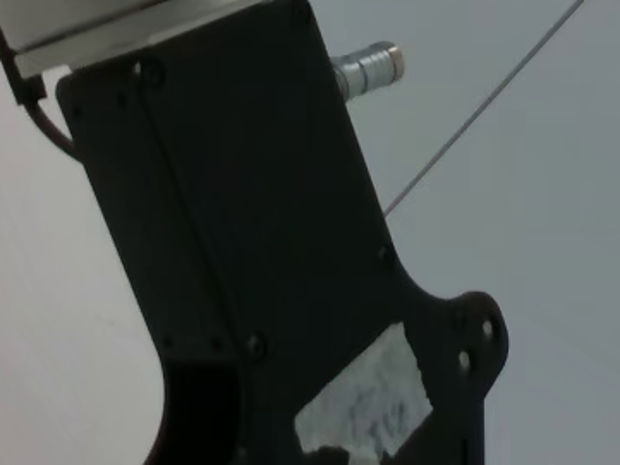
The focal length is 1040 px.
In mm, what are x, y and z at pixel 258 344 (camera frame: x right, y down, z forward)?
(-8, 18, 166)

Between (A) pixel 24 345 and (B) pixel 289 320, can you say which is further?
(A) pixel 24 345

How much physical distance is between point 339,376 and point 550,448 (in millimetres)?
305

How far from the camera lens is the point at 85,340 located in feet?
1.281

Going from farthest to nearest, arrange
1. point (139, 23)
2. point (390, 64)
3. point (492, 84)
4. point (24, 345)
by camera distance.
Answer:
point (492, 84), point (24, 345), point (390, 64), point (139, 23)

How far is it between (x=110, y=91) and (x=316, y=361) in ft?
0.185

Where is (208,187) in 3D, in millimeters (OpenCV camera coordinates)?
(-15, -7, 157)

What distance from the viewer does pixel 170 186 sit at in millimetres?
154

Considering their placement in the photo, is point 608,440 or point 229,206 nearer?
point 229,206

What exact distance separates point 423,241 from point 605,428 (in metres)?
0.128

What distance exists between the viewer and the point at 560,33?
0.503 metres

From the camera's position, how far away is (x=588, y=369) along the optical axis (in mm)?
457

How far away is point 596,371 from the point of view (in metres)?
0.455

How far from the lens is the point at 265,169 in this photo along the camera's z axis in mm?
164

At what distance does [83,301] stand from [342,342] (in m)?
0.246

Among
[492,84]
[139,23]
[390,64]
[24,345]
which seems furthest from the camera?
[492,84]

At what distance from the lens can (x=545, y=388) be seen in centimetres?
46.8

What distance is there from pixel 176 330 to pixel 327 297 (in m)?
0.026

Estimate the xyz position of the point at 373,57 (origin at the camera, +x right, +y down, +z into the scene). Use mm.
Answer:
(12, -34, 199)

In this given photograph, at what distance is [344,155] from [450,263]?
0.342 m

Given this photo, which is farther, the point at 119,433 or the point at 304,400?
the point at 119,433

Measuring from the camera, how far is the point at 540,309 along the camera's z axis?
0.477 metres

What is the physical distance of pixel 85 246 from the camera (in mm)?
432
